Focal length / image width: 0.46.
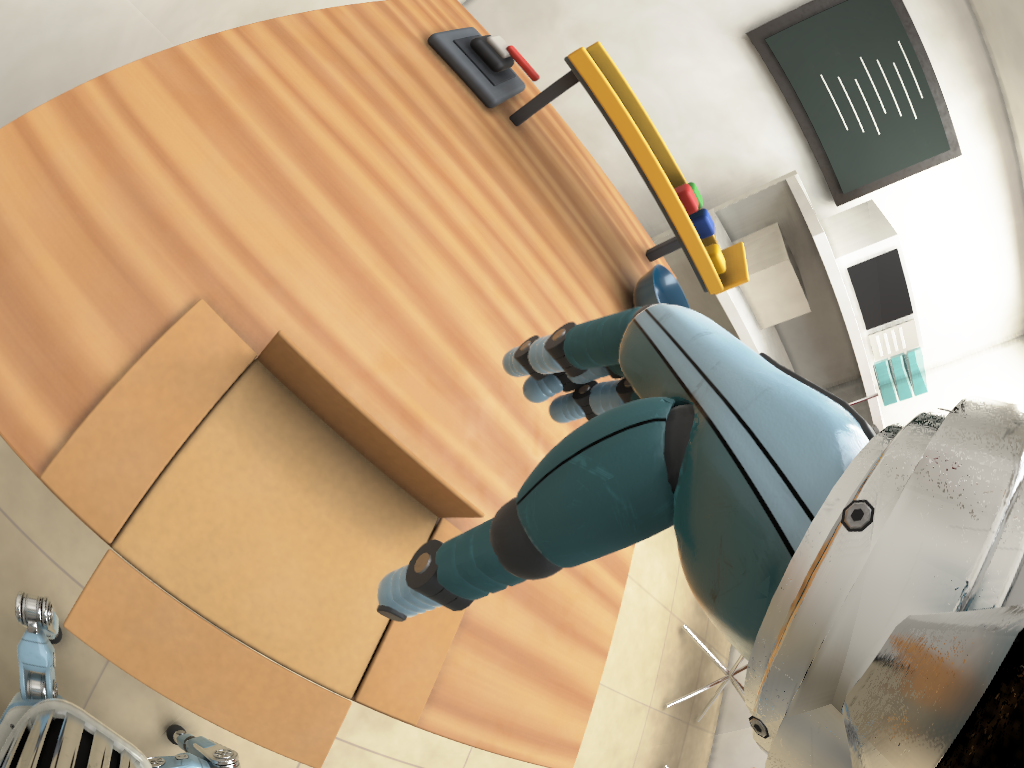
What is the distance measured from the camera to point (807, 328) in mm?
2743

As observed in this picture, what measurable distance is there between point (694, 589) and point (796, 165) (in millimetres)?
3043

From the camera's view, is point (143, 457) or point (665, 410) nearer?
point (665, 410)

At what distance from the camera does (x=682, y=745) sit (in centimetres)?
187.4

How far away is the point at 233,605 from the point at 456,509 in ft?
0.480

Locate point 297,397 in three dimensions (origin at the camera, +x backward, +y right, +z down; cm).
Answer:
(-26.4, -12.9, 0.8)

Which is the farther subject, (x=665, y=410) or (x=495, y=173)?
(x=495, y=173)

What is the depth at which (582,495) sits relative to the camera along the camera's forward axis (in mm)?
81

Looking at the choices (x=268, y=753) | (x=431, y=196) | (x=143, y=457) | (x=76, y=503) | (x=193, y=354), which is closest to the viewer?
(x=76, y=503)

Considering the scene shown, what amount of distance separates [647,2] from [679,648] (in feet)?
11.276

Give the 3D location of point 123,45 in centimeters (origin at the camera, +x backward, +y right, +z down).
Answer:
(-63.1, -91.0, -79.3)

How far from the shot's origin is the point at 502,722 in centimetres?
29.5

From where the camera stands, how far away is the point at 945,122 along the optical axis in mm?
1562

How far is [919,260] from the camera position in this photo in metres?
2.242

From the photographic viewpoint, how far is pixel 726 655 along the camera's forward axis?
2.462 meters

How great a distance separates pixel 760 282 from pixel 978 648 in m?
2.558

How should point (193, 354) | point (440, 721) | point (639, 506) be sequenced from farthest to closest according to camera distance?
1. point (440, 721)
2. point (193, 354)
3. point (639, 506)

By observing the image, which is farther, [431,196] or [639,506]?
[431,196]

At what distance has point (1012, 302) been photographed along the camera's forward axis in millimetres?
2013

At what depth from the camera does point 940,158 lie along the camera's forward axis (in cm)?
171.3

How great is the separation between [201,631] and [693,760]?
287.4 centimetres

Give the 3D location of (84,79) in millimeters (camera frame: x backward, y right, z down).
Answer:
(-603, -988, -704)

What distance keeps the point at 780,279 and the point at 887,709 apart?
2554mm
